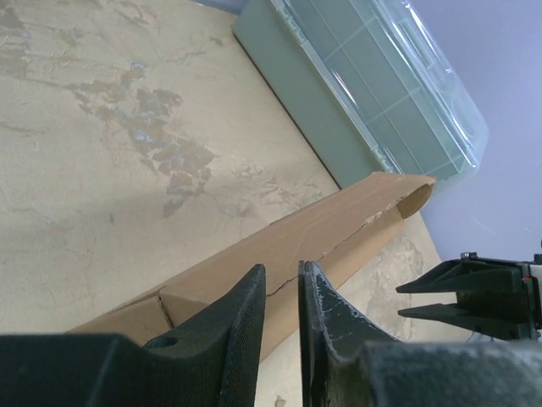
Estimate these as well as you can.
The camera sees pixel 190,184 at a depth of 442 mm.
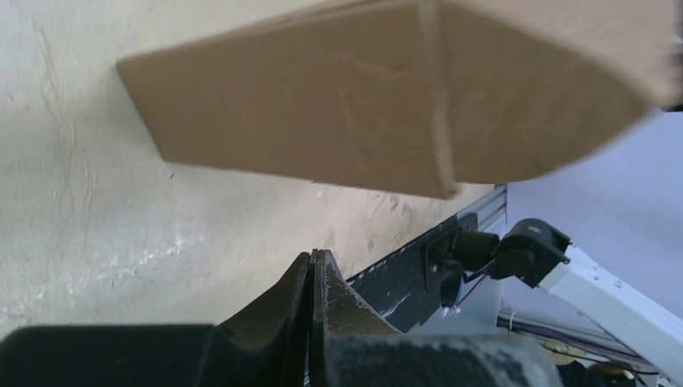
The camera sees pixel 680,215 at a depth of 638 mm.
